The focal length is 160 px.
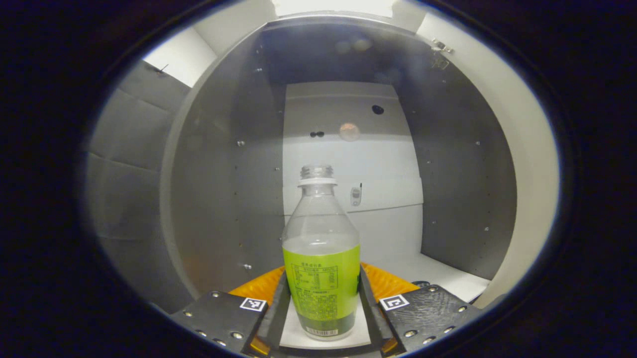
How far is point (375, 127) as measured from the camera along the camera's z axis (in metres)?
0.42

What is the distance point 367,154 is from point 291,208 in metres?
0.26

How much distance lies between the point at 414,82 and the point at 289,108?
38.6 cm

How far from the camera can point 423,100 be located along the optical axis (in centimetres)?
29.5

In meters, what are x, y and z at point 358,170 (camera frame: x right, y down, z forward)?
(0.104, -0.030, 0.406)

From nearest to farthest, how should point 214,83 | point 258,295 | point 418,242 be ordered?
point 258,295
point 214,83
point 418,242

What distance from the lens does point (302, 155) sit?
414mm

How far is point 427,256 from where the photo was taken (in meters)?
0.31

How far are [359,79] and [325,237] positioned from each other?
1.863ft

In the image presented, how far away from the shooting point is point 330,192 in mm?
123

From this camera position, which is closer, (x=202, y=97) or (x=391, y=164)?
(x=202, y=97)

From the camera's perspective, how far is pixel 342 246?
9.7 cm

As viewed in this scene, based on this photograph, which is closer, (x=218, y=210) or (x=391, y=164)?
(x=218, y=210)

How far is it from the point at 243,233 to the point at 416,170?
0.45 m

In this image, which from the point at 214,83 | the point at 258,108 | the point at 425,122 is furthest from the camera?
the point at 425,122

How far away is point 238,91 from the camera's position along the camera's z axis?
0.509 ft

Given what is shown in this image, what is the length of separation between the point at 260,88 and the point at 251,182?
19.4cm

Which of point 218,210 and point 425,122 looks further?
point 425,122

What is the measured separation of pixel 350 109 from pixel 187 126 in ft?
1.45

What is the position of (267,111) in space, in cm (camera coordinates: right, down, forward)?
(-10.2, -15.9, 28.1)

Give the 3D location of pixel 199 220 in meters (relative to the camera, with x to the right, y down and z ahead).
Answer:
(-0.096, 0.036, 0.099)

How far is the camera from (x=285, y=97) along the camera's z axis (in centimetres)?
43.4

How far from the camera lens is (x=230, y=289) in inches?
4.32
